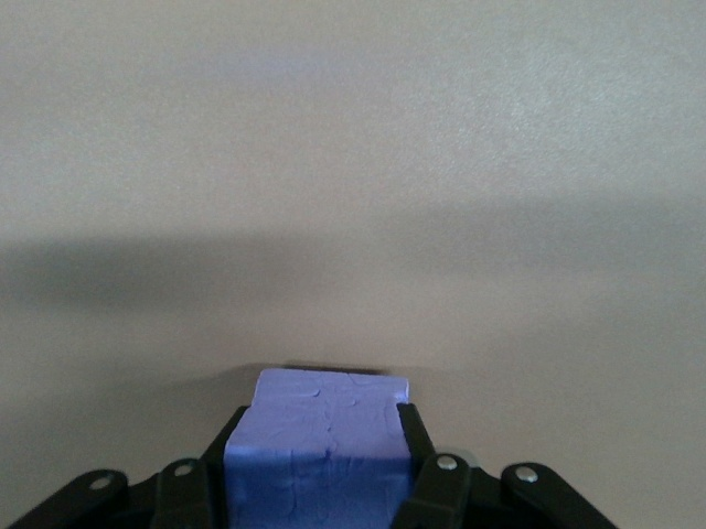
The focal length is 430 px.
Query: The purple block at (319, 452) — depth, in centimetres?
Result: The camera is 12.1cm from the purple block at (319, 452).
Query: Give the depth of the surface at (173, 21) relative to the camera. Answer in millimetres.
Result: About 159mm from the camera.
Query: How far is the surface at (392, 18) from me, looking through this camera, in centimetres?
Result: 16.2cm or so.
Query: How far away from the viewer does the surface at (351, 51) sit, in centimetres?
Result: It's 16.4cm away.
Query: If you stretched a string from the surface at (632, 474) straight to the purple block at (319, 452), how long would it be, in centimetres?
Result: roughly 16.7cm
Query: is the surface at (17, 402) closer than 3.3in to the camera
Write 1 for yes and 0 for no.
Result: 0
